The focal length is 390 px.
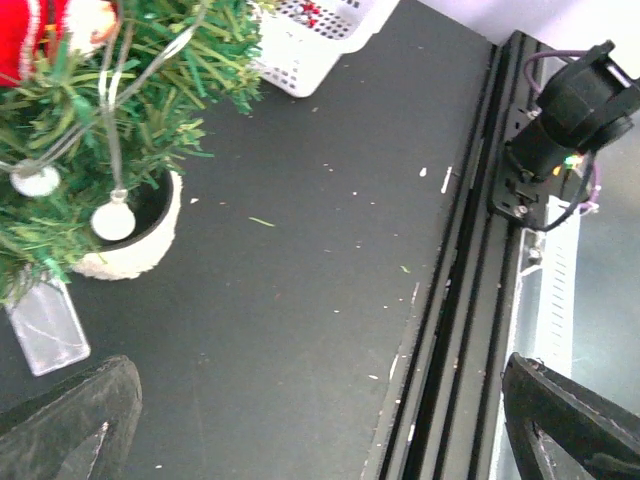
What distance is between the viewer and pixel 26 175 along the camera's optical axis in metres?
0.136

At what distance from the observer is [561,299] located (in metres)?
0.422

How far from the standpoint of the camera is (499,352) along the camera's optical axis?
14.65 inches

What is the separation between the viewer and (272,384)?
303mm

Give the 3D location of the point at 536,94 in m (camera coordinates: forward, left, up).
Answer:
(0.586, -0.324, 0.224)

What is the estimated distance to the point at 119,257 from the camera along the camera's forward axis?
0.263 metres

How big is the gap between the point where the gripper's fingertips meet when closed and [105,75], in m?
0.118

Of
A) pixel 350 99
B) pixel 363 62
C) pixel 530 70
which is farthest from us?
pixel 530 70

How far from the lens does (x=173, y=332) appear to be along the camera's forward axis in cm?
30.0

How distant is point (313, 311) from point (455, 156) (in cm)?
27.7

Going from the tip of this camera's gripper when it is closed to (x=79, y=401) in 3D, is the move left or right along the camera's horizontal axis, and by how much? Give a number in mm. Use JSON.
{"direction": "left", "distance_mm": 46}

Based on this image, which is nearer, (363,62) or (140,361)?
(140,361)

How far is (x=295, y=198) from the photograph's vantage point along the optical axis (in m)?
0.387

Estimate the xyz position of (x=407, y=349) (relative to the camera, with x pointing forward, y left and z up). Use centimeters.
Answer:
(35.1, -7.7, -9.5)

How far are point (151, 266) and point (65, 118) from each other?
0.679 ft

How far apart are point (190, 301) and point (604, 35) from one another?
0.760 meters

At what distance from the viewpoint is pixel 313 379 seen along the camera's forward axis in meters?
0.314

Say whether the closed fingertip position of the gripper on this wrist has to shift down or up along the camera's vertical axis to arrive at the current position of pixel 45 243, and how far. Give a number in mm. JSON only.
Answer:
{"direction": "up", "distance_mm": 33}

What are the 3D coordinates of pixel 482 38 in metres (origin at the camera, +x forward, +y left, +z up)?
(0.631, -0.261, 0.331)

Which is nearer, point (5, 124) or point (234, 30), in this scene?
point (5, 124)

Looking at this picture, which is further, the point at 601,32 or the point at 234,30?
the point at 601,32

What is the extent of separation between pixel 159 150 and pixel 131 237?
0.452 feet

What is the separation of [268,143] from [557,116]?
30.1 centimetres

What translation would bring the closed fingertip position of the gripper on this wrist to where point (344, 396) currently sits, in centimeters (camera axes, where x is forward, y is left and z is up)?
(21.9, -1.8, -9.0)

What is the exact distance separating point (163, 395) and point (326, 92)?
0.363 meters

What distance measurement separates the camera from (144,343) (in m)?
0.290

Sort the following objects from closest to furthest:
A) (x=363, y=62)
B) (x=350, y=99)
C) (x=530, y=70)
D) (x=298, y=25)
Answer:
1. (x=298, y=25)
2. (x=350, y=99)
3. (x=363, y=62)
4. (x=530, y=70)
